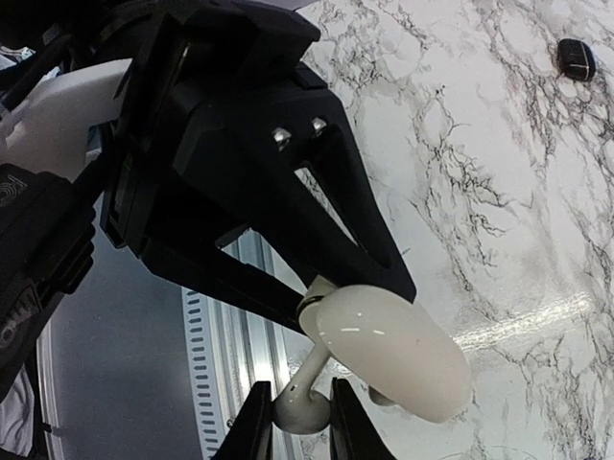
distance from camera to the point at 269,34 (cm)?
It's about 7.6 centimetres away.
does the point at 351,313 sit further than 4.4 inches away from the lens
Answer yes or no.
no
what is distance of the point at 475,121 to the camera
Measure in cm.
28.8 centimetres or so.
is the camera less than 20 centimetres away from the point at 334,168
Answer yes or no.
yes
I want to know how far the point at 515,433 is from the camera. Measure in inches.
I'd estimate 7.8 inches.
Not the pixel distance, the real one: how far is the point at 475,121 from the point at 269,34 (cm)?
Around 28.7 centimetres, point to point.
